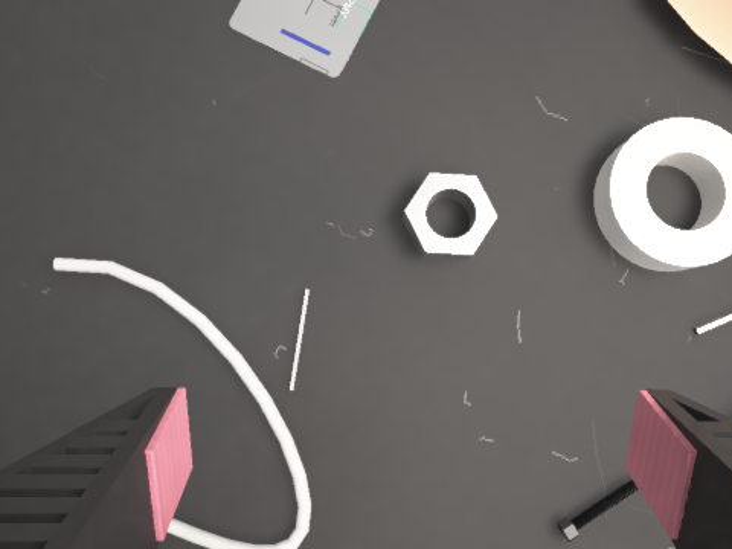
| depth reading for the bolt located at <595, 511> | 0.251 m |
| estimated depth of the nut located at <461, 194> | 0.258 m |
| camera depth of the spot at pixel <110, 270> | 0.264 m |
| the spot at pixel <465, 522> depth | 0.257 m |
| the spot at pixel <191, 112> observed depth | 0.276 m |
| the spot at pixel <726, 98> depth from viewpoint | 0.275 m |
